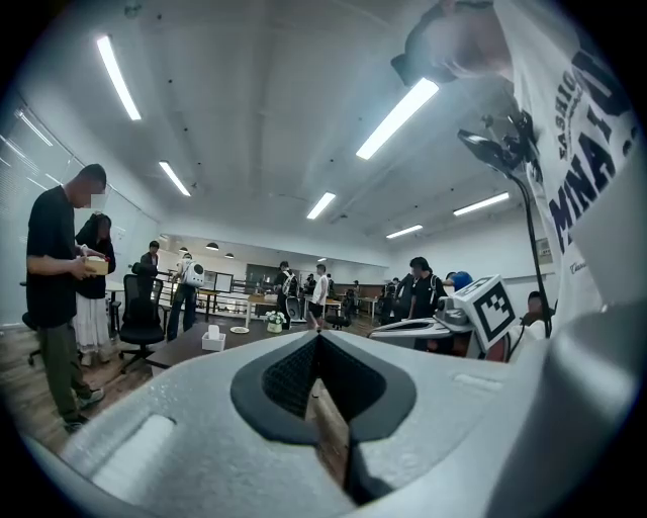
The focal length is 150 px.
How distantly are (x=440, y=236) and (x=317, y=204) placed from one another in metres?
4.229

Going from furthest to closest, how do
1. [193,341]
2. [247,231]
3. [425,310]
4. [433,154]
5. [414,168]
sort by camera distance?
[247,231]
[414,168]
[433,154]
[425,310]
[193,341]

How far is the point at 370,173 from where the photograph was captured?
304.9 centimetres

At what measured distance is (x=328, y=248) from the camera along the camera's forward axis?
5157mm

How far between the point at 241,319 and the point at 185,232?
3079mm

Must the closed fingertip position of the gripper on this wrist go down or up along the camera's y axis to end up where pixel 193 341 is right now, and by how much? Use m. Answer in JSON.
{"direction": "down", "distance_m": 0.495}

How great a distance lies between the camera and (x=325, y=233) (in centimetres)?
520.4

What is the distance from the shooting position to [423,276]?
71.11 inches

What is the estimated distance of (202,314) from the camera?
137.47 inches

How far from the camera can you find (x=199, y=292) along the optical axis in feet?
9.551

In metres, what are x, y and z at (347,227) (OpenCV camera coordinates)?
(0.949, -1.119, 5.560)

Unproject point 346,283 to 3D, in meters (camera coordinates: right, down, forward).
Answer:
(1.066, 1.155, 6.518)

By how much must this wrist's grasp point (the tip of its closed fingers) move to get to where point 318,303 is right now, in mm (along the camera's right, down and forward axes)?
(-71, 1013, 3354)

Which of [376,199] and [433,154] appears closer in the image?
[433,154]

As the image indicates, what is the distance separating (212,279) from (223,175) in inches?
107.31

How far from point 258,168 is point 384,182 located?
3.007 meters

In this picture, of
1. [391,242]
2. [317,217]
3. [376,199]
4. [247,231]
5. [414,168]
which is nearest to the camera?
[414,168]

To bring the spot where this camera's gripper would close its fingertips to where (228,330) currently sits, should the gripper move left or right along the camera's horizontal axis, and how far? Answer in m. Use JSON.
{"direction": "left", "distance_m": 0.789}

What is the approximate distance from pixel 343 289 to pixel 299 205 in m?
3.891

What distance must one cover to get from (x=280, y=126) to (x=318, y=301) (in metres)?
3.659

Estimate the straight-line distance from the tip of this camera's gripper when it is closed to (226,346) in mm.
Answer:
1065

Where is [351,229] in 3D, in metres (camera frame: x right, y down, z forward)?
(1.110, -1.055, 5.611)

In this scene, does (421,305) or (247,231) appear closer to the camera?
(421,305)

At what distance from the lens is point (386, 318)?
13.432ft

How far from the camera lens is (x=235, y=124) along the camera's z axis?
6.692ft

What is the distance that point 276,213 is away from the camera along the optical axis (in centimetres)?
469.5

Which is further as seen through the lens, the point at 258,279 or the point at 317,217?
the point at 258,279
